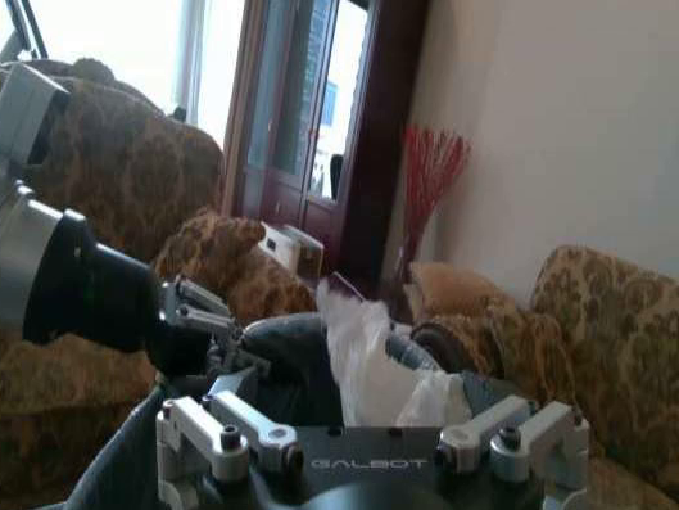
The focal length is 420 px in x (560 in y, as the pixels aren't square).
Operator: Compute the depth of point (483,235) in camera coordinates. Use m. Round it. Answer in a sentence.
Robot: Point (483,235) has a depth from the camera of 2.3 metres.
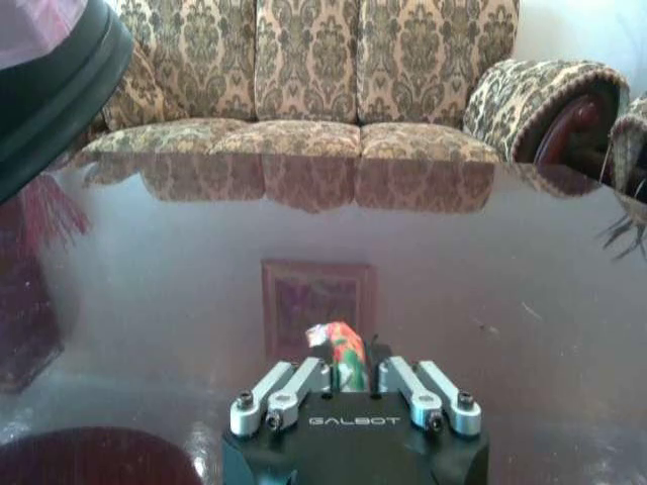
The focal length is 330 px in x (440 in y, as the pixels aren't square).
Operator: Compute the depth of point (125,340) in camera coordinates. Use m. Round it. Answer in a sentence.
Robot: Point (125,340) has a depth from the camera of 0.3 metres.
